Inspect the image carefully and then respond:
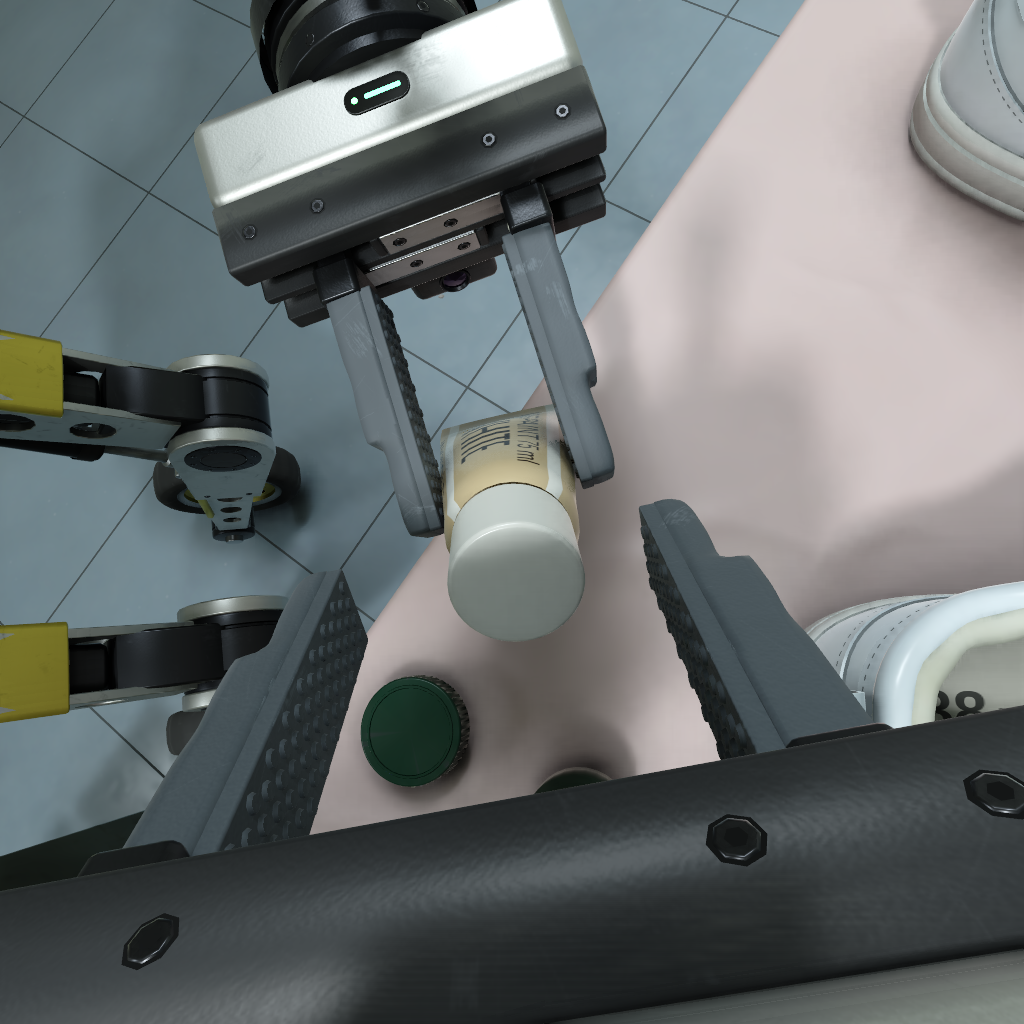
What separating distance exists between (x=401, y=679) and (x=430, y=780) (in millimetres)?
43

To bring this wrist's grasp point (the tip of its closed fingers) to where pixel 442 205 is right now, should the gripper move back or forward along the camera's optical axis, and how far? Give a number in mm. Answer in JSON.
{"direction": "forward", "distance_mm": 36}

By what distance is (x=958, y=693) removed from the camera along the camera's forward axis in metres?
0.24

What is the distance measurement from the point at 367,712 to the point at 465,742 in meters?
0.04

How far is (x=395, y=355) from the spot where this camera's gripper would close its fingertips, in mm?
85

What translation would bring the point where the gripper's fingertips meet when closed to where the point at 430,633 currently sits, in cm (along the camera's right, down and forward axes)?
(-3.4, 4.2, 15.9)

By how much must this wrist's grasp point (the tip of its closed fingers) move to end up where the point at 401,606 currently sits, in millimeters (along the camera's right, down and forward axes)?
(-48, 30, 164)

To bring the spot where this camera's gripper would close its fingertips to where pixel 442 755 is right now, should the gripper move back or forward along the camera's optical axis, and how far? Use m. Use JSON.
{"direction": "forward", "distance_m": 0.131}

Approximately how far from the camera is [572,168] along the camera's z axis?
0.20 meters

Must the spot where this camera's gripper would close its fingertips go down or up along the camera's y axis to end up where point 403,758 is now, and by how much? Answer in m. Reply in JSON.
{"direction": "down", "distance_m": 0.090}

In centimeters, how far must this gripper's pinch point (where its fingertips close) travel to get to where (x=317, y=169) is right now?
12.6

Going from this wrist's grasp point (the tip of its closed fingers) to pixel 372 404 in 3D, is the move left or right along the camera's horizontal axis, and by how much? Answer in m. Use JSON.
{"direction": "left", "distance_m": 0.037}

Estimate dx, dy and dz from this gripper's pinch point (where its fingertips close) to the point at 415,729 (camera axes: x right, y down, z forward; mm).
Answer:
(-38, 78, 135)

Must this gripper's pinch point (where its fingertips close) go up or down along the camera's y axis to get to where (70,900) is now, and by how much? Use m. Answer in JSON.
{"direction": "down", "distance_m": 0.023}

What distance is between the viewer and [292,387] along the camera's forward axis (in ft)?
3.87

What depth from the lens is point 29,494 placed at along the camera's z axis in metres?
1.23

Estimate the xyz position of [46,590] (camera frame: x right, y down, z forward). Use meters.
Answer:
(-0.817, 0.138, 1.186)

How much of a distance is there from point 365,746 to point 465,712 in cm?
4.5

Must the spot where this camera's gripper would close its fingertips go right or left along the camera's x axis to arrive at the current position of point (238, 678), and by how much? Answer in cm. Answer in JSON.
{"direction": "left", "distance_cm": 4.4}

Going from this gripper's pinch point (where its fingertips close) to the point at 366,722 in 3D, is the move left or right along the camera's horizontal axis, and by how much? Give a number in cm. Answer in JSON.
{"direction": "left", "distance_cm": 6.0}
